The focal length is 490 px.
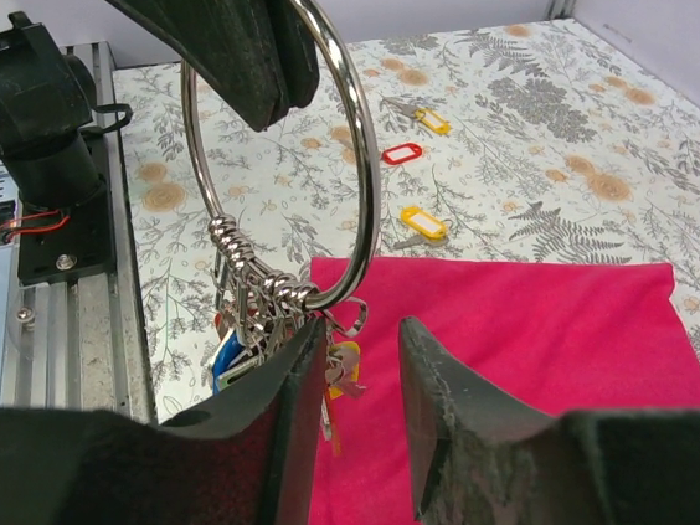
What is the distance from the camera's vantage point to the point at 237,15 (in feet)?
0.329

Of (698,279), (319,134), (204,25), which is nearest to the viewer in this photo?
(204,25)

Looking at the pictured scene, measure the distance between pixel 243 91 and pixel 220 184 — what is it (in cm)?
37.9

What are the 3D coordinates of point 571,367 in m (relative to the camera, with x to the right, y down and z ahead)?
(0.158, 0.075, 0.340)

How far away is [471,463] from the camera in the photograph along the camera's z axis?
5.5 cm

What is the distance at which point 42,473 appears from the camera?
0.106ft

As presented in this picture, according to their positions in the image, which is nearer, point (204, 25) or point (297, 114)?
point (204, 25)

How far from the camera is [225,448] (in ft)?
0.157

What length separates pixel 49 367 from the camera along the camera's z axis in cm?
34.2

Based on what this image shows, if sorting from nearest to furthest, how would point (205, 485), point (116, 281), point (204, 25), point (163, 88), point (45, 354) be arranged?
point (205, 485), point (204, 25), point (45, 354), point (116, 281), point (163, 88)

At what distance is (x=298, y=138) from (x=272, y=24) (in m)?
0.434

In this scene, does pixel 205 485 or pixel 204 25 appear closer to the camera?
pixel 205 485

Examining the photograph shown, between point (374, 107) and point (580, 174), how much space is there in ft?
0.802

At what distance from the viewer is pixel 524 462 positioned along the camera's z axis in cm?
4.4

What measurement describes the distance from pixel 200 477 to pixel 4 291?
1.377 ft

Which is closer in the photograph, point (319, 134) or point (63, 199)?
point (63, 199)

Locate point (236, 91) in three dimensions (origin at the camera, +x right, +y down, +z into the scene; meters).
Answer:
(-0.026, -0.040, 0.114)

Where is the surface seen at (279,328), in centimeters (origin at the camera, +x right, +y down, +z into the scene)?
(-2.1, 2.0, 14.6)

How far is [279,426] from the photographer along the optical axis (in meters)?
0.078

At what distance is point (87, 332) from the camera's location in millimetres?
364

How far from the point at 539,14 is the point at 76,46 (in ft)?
2.381

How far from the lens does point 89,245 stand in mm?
406
